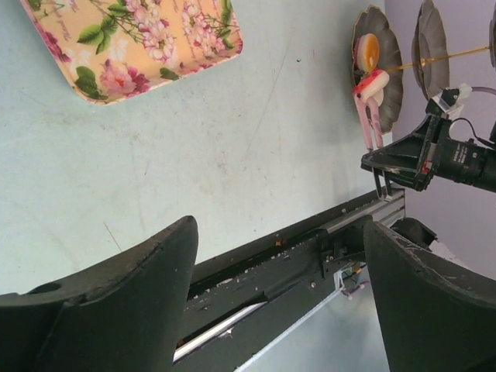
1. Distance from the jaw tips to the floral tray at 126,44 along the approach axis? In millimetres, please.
220mm
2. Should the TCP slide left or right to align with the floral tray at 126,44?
Left
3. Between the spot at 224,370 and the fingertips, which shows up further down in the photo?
The spot at 224,370
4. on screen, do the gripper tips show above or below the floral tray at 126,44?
Below
